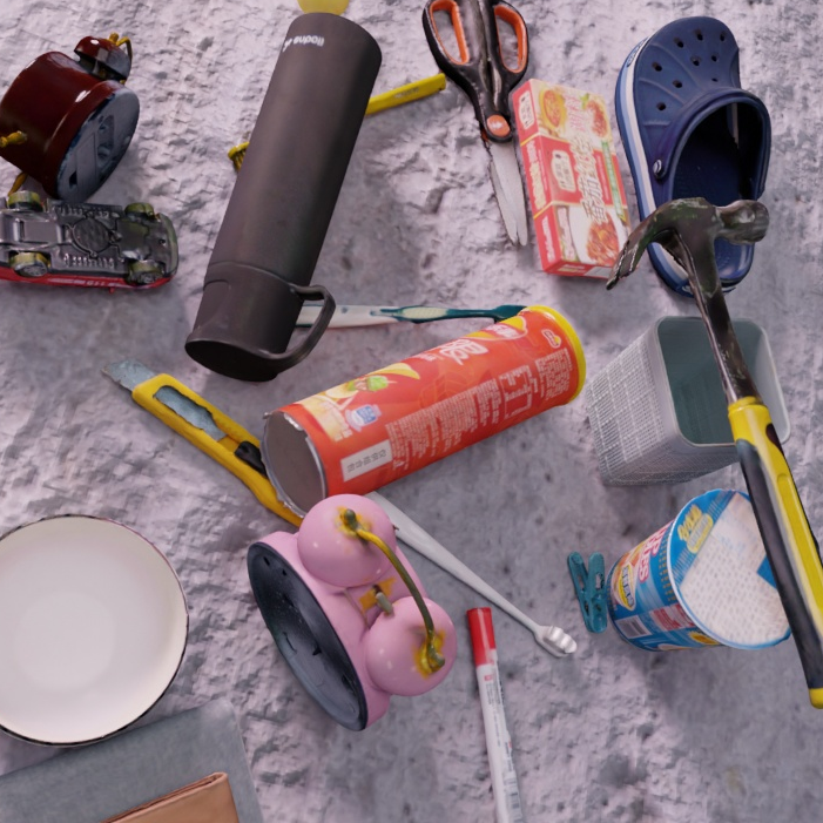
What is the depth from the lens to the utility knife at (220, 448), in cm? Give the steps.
Edges: (108, 365), (301, 521)
Physical span parallel to the image plane ≈ 15.2 cm
Span in pixels = √((301 − 108)² + (521 − 365)²) = 248 px
Focal length ≈ 1080 px
Distance = focal length × physical span / span in pixels = 1080 × 15.2 / 248 = 66.2 cm
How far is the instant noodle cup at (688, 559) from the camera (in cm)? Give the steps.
Edges: (609, 613), (785, 613)
Physical span parallel to the image plane ≈ 11.3 cm
Span in pixels = 785 − 609 = 176 px
Distance = focal length × physical span / span in pixels = 1080 × 11.3 / 176 = 69.3 cm
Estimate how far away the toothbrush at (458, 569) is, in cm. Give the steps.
Edges: (366, 496), (573, 652)
Physical span parallel to the image plane ≈ 16.6 cm
Span in pixels = √((573 − 366)² + (652 − 496)²) = 259 px
Distance = focal length × physical span / span in pixels = 1080 × 16.6 / 259 = 69.2 cm
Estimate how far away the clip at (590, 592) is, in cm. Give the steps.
Edges: (579, 553), (599, 633)
Physical span parallel to the image plane ≈ 5.5 cm
Span in pixels = √((599 − 579)² + (633 − 553)²) = 82 px
Distance = focal length × physical span / span in pixels = 1080 × 5.5 / 82 = 72.4 cm
